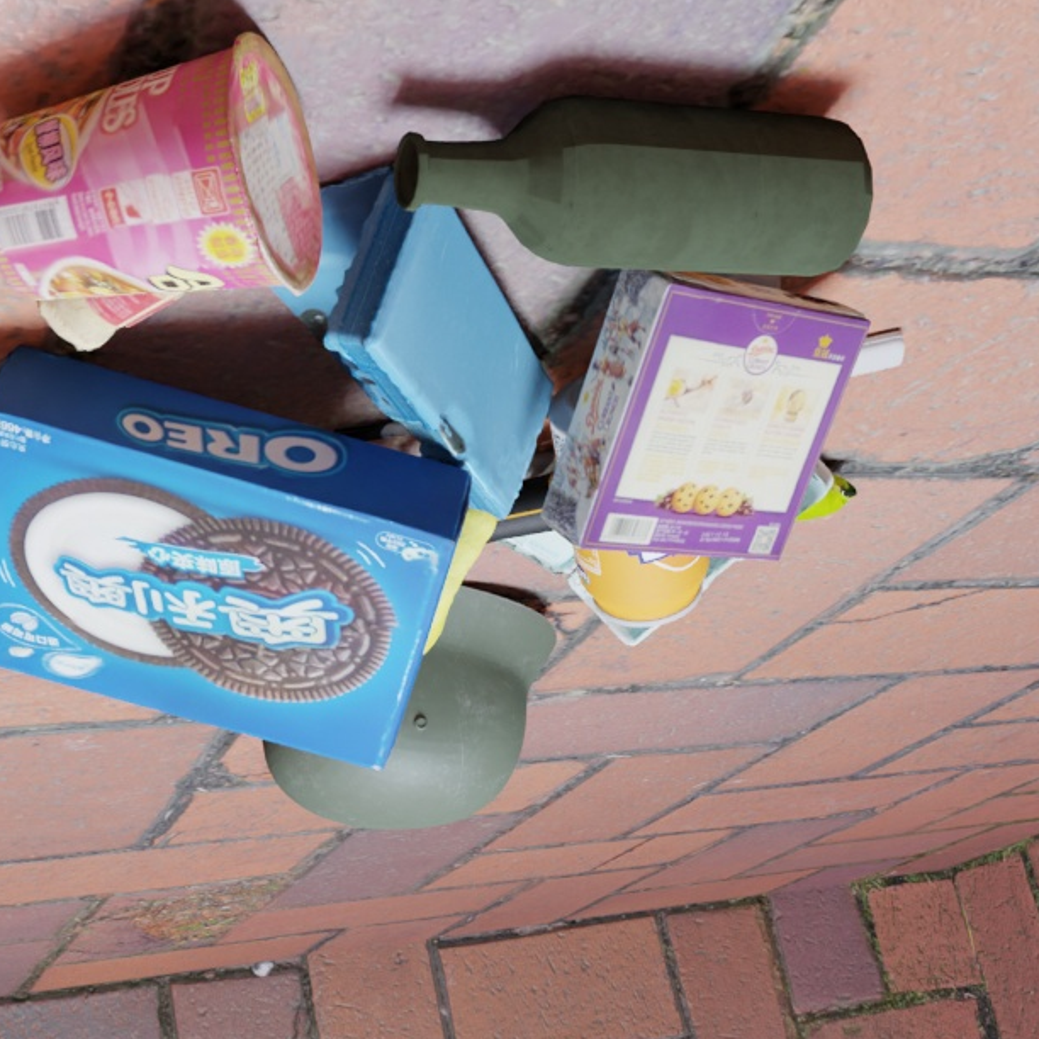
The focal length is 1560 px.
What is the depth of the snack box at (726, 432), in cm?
81.8
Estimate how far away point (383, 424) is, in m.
0.91
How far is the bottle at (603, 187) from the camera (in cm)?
66.8
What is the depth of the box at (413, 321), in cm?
77.5
